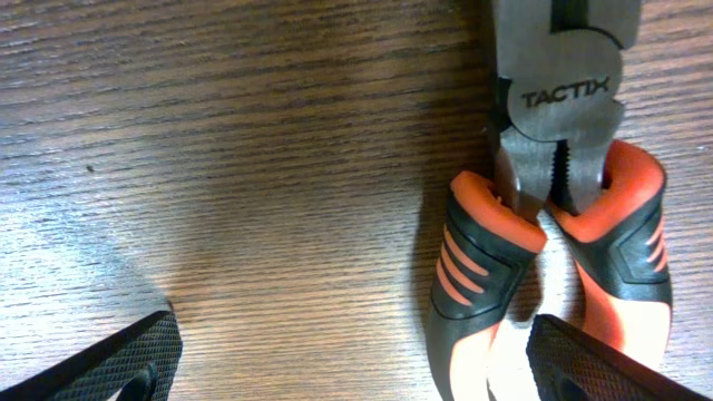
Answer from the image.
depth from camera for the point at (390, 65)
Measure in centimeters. 6.3
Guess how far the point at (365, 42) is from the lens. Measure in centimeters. 6.1
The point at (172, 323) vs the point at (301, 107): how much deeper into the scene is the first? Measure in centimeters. 2.4
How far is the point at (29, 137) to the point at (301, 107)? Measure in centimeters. 5.5
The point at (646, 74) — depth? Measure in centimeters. 6.4
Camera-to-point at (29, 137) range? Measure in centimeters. 7.1
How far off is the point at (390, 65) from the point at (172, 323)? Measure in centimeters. 8.2
